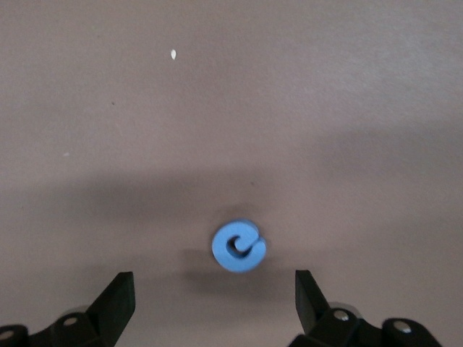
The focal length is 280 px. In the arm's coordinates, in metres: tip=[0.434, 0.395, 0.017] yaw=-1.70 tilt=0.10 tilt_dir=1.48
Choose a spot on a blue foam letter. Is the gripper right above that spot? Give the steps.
Blue foam letter: at (238, 247)
Going straight down, the gripper lands at: (218, 263)
Offset right in the image ≈ 0.013 m
Offset up in the image ≈ 0.014 m
Image right, in the arm's axes = (cos(yaw), sin(yaw)) = (cos(-1.70), sin(-1.70)) = (-0.129, -0.992)
Image up, in the arm's axes = (-sin(yaw), cos(yaw)) = (0.992, -0.129)
Move = offset right × image right + offset up × image up = 0.013 × (-0.129, -0.992) + 0.014 × (0.992, -0.129) = (0.012, -0.015) m
Target = tip + move = (0.434, 0.395) + (0.012, -0.015) = (0.446, 0.380) m
Length of the move = √(0.012² + (-0.015)²) = 0.019 m
Lined up (within 0.02 m)? 0.019 < 0.02, so yes
